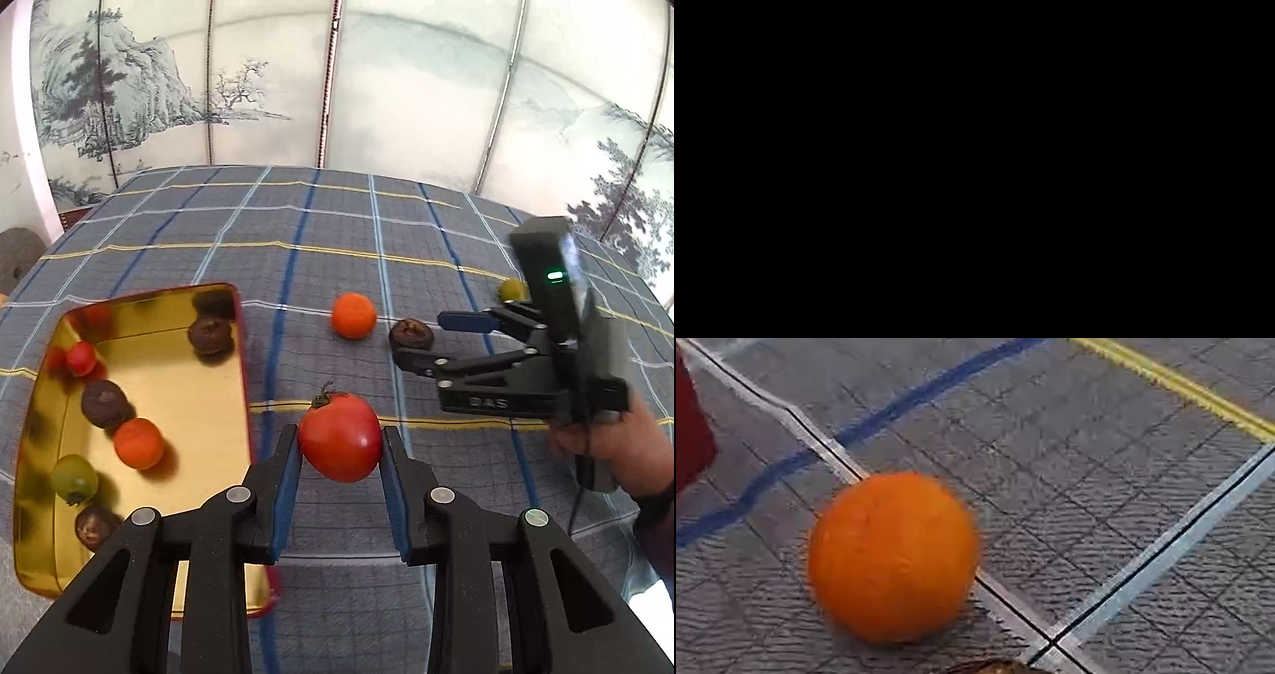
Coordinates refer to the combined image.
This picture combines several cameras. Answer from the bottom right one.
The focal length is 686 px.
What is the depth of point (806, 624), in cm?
17.1
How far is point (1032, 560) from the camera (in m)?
0.18
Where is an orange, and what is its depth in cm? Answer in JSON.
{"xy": [893, 557], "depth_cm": 15.1}
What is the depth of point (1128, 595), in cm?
17.0
